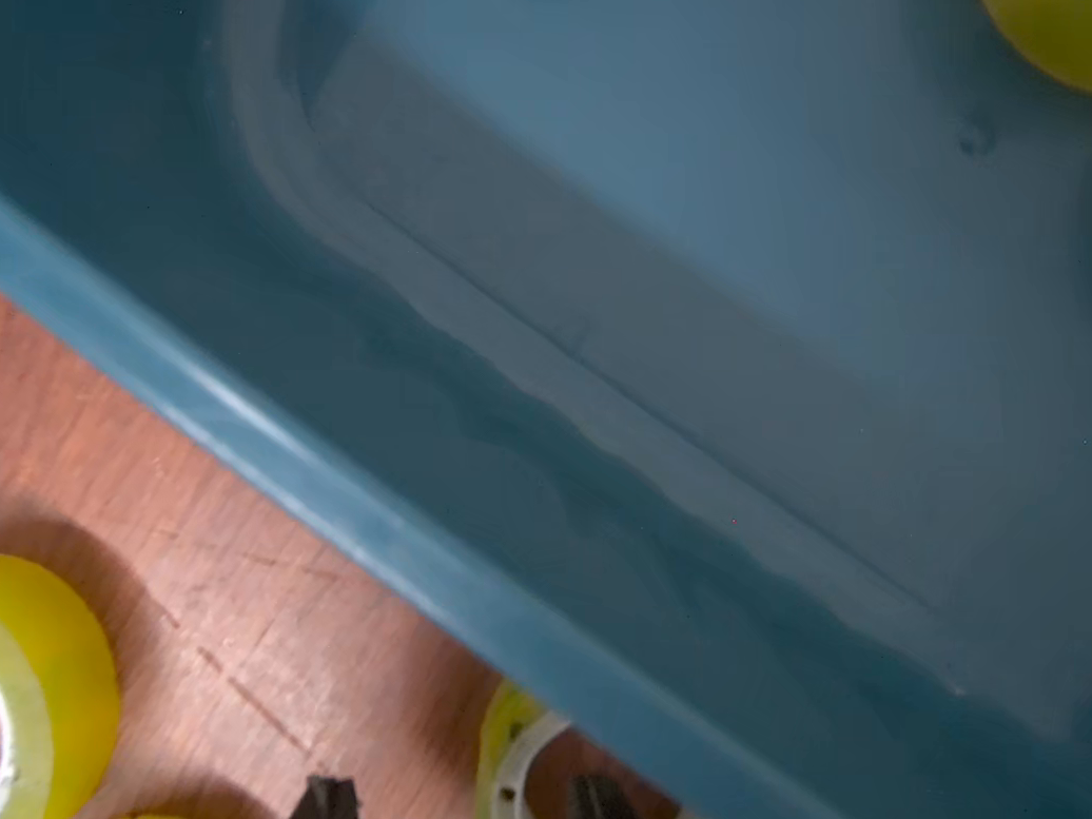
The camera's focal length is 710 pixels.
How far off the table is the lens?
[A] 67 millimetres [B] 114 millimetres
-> B
